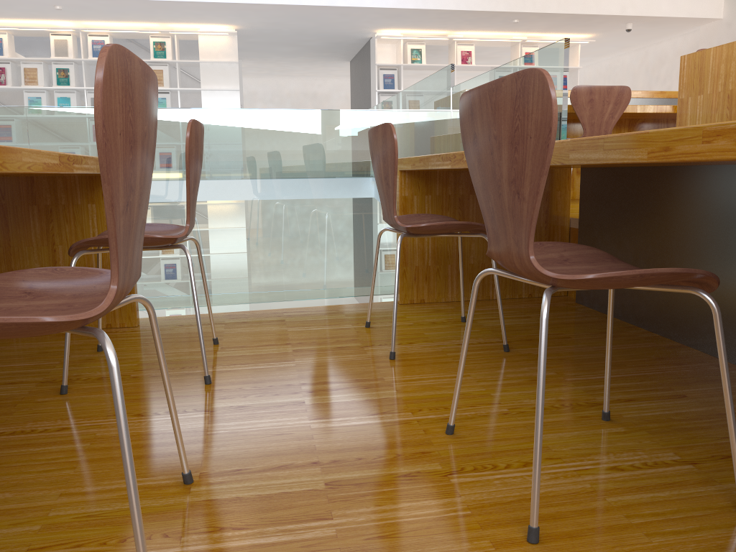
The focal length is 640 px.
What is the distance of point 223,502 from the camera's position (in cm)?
108

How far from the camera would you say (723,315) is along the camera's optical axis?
1833 mm

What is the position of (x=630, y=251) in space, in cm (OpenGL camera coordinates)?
(93, 9, -227)

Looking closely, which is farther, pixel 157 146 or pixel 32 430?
pixel 157 146

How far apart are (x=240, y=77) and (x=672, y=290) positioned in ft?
32.3

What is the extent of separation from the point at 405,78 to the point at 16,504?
39.5 ft

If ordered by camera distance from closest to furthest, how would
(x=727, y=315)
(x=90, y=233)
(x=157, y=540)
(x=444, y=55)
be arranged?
(x=157, y=540)
(x=727, y=315)
(x=90, y=233)
(x=444, y=55)

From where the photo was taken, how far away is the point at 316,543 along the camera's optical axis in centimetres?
96

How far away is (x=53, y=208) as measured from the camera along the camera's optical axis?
7.33 ft

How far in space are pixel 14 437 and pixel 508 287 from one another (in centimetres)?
197

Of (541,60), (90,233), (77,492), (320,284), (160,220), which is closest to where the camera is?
(77,492)

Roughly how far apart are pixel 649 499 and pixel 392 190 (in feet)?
3.69

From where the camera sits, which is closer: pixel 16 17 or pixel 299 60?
pixel 16 17

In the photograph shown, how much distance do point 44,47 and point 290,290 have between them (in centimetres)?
889

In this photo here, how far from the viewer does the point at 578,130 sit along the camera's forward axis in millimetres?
4479

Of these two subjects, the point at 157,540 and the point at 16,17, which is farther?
the point at 16,17

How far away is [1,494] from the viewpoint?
1119mm

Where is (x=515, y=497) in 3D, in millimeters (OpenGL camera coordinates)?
(251, -377, -1083)

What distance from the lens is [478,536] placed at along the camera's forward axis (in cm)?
97

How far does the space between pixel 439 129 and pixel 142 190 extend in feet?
6.48

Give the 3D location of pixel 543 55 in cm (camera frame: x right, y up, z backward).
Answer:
(81, 102, -295)

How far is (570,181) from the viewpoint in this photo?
8.97 feet

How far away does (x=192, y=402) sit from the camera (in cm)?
156
